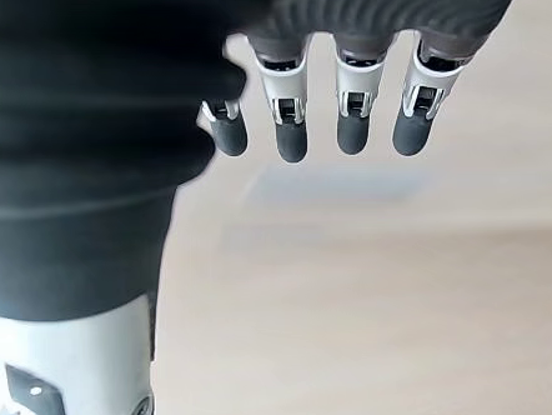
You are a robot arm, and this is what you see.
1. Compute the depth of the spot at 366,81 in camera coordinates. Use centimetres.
About 15.6 centimetres.
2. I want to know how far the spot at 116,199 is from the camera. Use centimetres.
Its depth is about 5.4 centimetres.
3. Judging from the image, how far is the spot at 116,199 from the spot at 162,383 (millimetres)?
Straight line: 447 millimetres.
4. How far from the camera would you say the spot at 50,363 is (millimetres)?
Estimated at 56 millimetres.
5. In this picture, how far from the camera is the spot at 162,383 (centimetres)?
The spot at 162,383 sits about 43.8 centimetres away.
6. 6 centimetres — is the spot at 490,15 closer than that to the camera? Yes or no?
no
